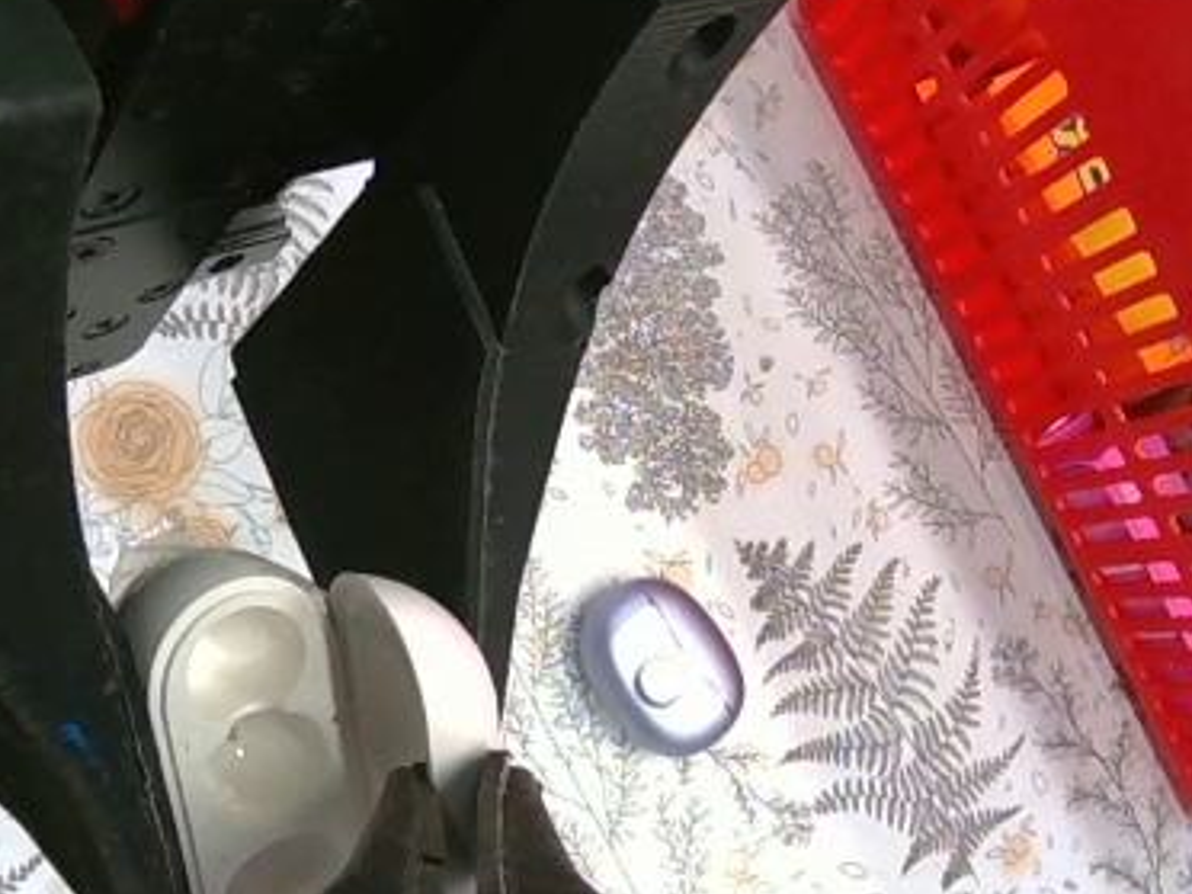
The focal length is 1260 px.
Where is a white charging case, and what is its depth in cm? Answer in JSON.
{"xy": [289, 690], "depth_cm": 15.0}
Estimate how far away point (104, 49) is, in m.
0.106
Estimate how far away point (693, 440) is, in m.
0.464
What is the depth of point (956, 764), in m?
0.487
